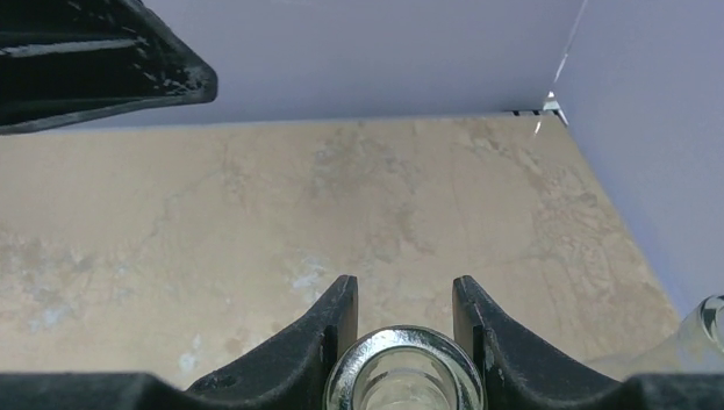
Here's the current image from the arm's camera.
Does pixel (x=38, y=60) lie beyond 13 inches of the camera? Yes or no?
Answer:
No
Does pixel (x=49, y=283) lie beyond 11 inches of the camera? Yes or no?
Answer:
Yes
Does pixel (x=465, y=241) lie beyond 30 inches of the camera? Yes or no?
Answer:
No
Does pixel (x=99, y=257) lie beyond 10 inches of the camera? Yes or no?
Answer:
Yes
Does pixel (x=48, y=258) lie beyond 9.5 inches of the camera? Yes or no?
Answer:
Yes
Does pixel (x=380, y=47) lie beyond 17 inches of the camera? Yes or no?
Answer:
Yes
